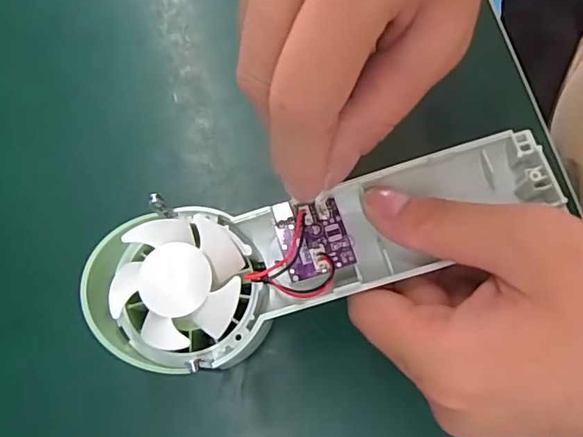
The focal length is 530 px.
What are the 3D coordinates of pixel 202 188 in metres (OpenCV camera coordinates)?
(-0.041, -0.014, 0.240)

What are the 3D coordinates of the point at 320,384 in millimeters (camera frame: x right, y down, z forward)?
(12, 69, 218)

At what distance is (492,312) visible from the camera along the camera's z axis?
0.163 meters

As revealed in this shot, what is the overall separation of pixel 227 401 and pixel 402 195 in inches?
4.31

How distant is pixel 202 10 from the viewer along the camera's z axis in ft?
0.876

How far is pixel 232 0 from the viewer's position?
0.269 meters

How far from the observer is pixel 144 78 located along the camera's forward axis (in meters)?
0.259

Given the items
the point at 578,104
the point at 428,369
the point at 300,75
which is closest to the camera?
the point at 300,75

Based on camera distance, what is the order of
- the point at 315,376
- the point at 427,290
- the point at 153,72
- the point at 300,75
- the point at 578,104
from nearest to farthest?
the point at 300,75 < the point at 427,290 < the point at 315,376 < the point at 153,72 < the point at 578,104

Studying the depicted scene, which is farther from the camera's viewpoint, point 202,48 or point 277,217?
point 202,48

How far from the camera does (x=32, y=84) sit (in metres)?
0.265

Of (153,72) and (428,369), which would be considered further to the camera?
(153,72)

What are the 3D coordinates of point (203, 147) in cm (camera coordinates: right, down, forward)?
(-4.2, -3.3, 24.7)

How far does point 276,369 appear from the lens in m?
0.218

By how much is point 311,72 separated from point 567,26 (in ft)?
1.016

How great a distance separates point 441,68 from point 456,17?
0.62 inches

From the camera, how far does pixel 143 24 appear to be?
0.873ft

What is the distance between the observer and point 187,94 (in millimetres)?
254

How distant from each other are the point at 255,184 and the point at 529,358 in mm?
134

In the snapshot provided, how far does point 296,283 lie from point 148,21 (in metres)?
0.162

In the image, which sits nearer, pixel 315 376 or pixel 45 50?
pixel 315 376

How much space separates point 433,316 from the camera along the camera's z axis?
171 mm
